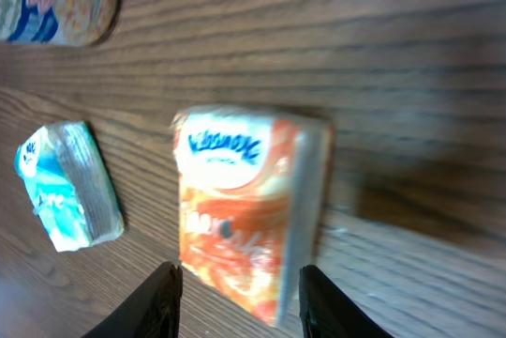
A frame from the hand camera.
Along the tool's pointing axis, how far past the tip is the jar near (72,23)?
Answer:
3.1 in.
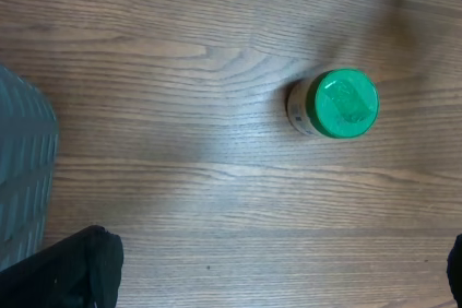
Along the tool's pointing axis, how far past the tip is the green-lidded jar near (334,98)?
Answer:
8.9 in.
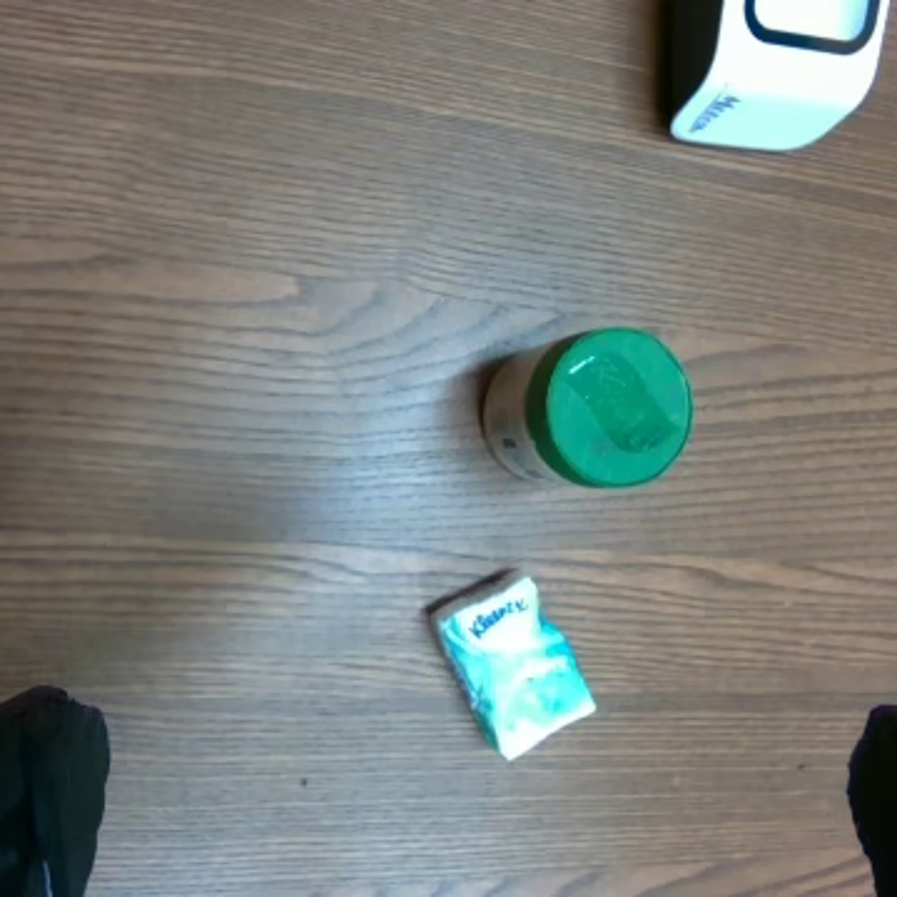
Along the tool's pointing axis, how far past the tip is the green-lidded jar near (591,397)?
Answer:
8.9 in.
